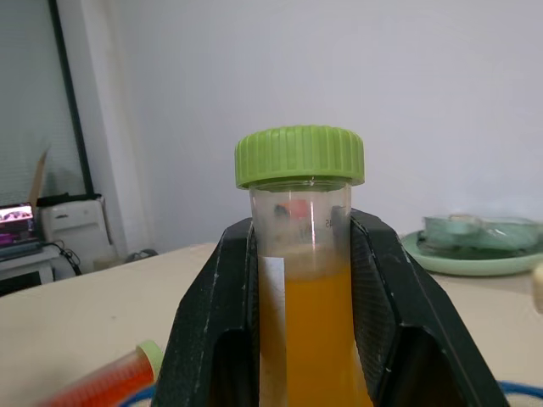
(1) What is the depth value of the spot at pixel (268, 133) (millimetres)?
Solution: 76 millimetres
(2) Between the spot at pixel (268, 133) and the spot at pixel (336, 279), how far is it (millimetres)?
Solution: 37 millimetres
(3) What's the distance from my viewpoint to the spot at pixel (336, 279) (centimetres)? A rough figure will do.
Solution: 8 centimetres
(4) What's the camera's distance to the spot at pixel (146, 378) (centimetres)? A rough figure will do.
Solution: 26 centimetres
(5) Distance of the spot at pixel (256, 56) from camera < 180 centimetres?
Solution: Yep
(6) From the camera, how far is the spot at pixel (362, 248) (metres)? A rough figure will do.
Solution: 0.08 metres
